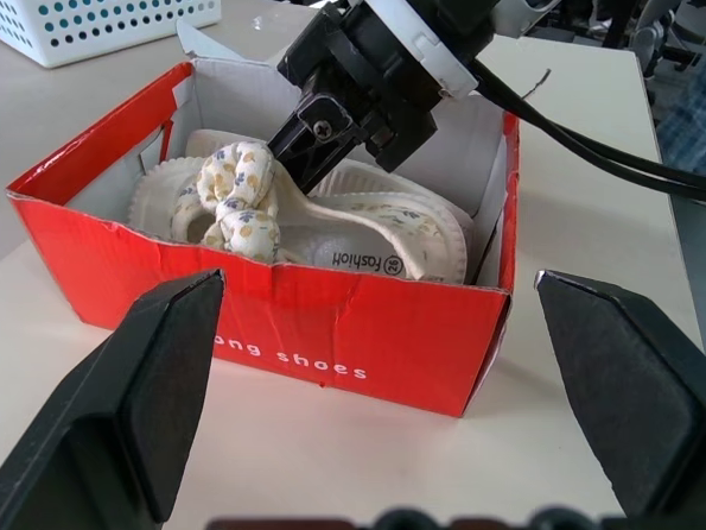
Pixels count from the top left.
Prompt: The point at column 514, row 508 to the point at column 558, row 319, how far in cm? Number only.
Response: 9.9

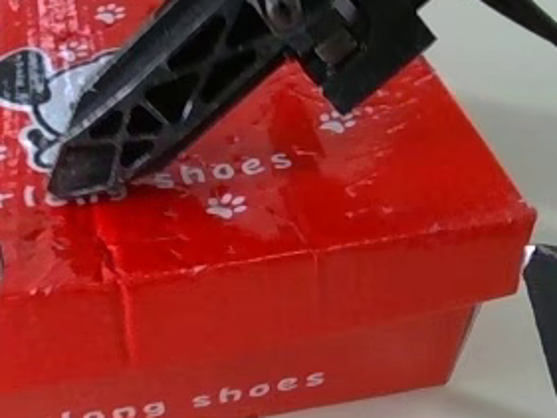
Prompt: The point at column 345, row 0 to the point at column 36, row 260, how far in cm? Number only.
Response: 8.6

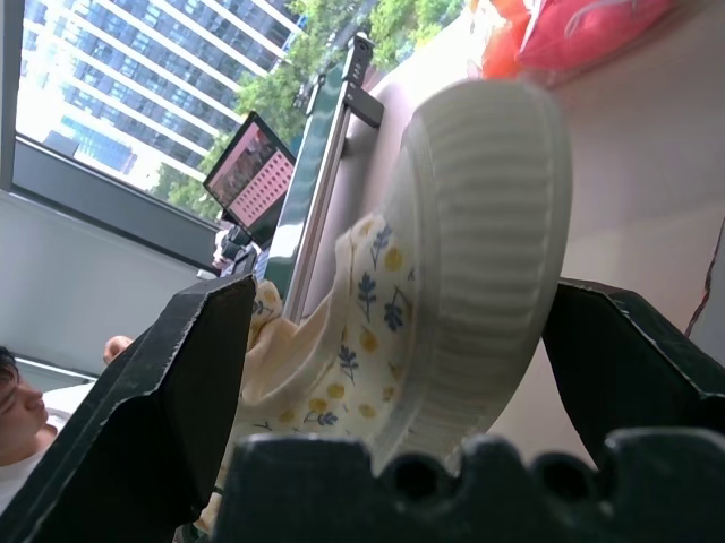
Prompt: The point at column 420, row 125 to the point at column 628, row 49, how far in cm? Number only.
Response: 25.6

